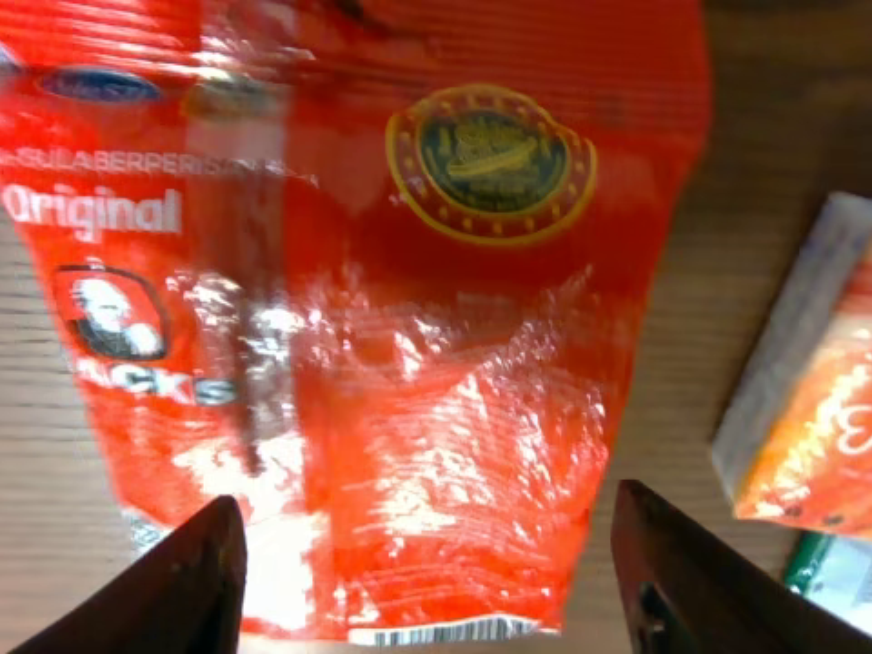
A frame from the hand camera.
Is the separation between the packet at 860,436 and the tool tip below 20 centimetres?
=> yes
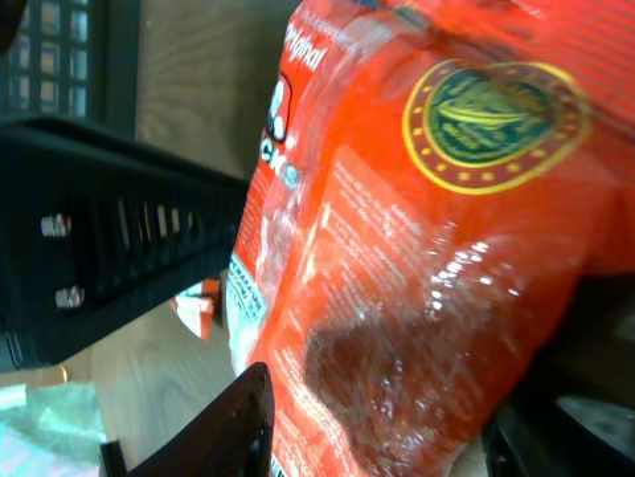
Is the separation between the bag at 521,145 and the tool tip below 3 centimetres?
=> no
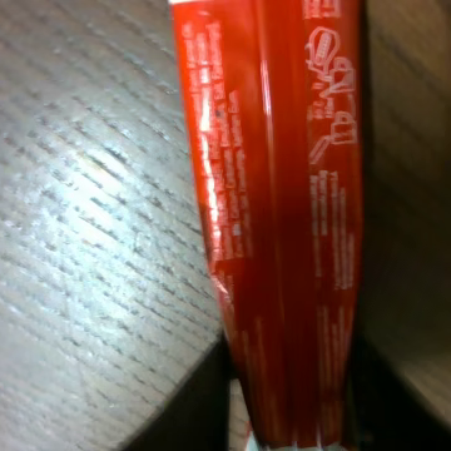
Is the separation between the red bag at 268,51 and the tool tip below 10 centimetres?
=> yes
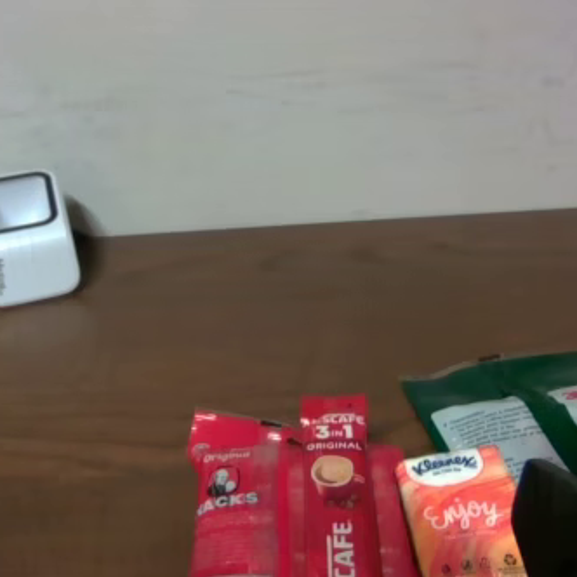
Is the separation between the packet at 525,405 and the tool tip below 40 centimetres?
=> yes
